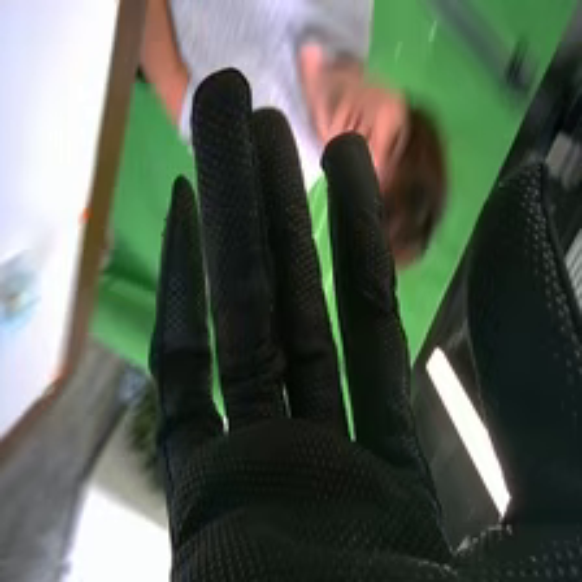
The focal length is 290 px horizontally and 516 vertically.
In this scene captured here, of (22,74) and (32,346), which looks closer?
(22,74)

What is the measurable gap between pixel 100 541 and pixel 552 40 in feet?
10.807

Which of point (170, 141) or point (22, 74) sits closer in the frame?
point (22, 74)

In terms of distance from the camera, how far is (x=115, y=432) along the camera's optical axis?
2.442 m

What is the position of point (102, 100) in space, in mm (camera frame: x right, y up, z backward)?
(-209, 116, -319)

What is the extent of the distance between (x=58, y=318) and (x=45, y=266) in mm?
60

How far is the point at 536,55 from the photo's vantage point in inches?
48.62

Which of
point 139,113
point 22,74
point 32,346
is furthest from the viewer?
point 139,113

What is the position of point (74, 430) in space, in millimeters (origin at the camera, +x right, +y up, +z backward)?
(-1411, -510, -1867)

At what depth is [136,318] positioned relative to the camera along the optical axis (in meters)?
1.289

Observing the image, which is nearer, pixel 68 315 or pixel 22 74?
pixel 22 74

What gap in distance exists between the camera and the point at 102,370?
2.050 meters

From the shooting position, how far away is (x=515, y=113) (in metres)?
1.248

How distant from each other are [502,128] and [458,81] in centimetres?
23.7

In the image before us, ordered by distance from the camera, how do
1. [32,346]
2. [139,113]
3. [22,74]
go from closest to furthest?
[22,74], [32,346], [139,113]

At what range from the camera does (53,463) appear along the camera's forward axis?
1744 millimetres

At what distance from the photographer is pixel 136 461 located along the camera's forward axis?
2488 mm

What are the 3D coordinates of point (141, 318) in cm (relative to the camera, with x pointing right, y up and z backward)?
(-67.2, -7.3, -129.0)

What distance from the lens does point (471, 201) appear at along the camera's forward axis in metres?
1.292

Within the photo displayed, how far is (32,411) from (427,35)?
1.364 metres

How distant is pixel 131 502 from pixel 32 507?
83.5 cm

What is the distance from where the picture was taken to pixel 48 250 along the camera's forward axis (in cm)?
29.8

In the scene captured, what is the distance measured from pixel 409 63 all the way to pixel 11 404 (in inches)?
51.56
